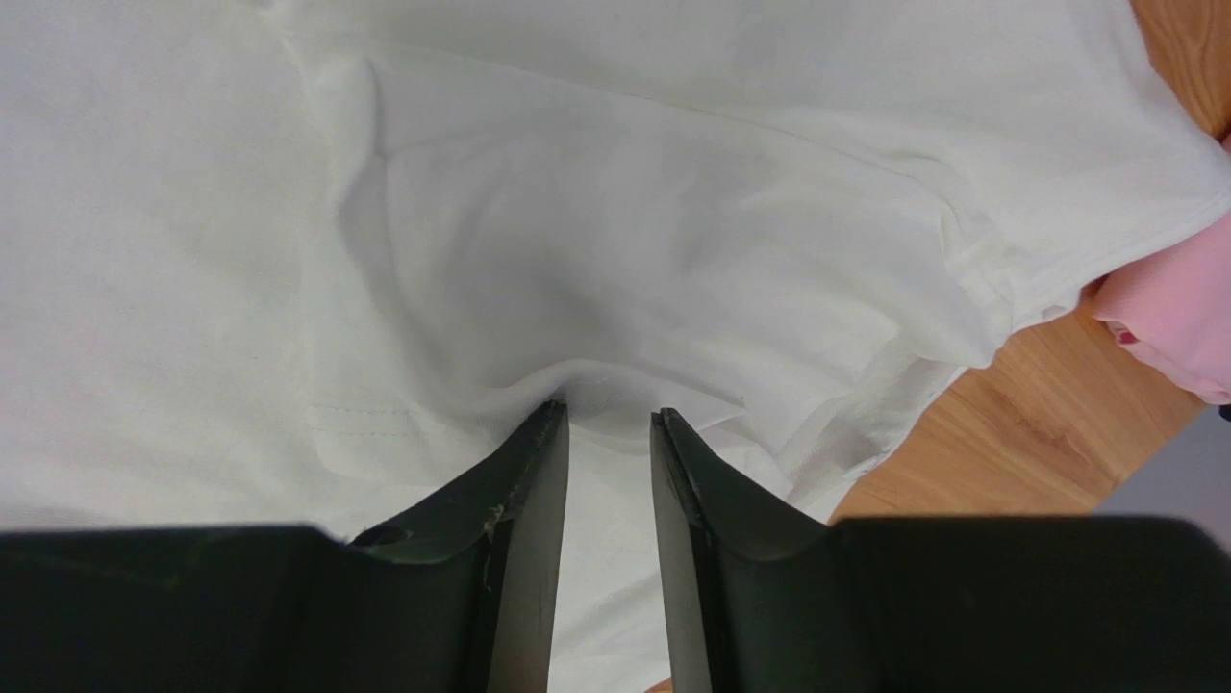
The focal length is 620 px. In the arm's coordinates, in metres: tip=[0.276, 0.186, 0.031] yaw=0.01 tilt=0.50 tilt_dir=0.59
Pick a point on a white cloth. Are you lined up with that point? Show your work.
White cloth: at (728, 210)
Going straight down, the gripper lands at: (588, 391)
Error right in the image: about 0.039 m
Error up in the image: about 0.040 m
Image right, in the arm's axes = (cos(yaw), sin(yaw)) = (cos(0.01), sin(0.01)) = (1.000, 0.010)
Image up, in the arm's axes = (-sin(yaw), cos(yaw)) = (-0.010, 1.000)
Move = error right * image right + error up * image up = 0.039 * (1.000, 0.010) + 0.040 * (-0.010, 1.000) = (0.039, 0.040) m
New position = tip + move = (0.276, 0.186) + (0.039, 0.040) = (0.315, 0.226) m
Length of the move = sqrt(0.039^2 + 0.040^2) = 0.056 m
Lined up (within 0.02 m)? 0.056 >= 0.02, so no
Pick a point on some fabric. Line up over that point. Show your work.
Fabric: at (1165, 296)
Going straight down, the gripper lands at: (588, 391)
Error right in the image: about 0.228 m
Error up in the image: about -0.022 m, after correcting for the viewing angle (in raw pixels, the point is above the landing spot)
Image right, in the arm's axes = (cos(yaw), sin(yaw)) = (cos(0.01), sin(0.01)) = (1.000, 0.010)
Image up, in the arm's axes = (-sin(yaw), cos(yaw)) = (-0.010, 1.000)
Move = error right * image right + error up * image up = 0.228 * (1.000, 0.010) + (-0.022) * (-0.010, 1.000) = (0.228, -0.020) m
New position = tip + move = (0.276, 0.186) + (0.228, -0.020) = (0.504, 0.166) m
Length of the move = sqrt(0.228^2 + (-0.020)^2) = 0.229 m
Lined up already (within 0.02 m)? 0.229 >= 0.02, so no
